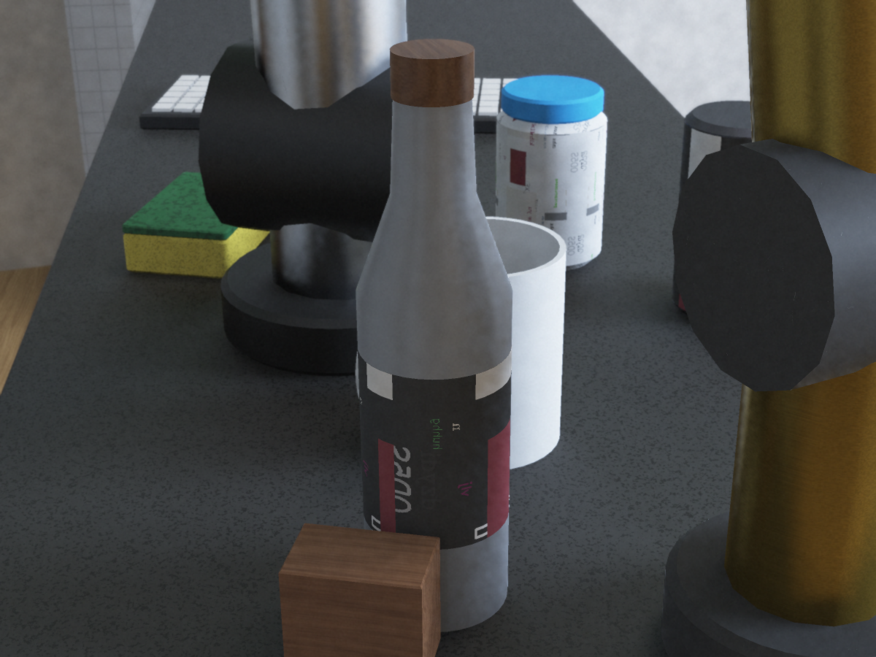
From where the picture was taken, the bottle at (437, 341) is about fifty centimetres away.
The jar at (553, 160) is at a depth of eighty-five centimetres.
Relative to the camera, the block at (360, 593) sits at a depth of fifty centimetres.
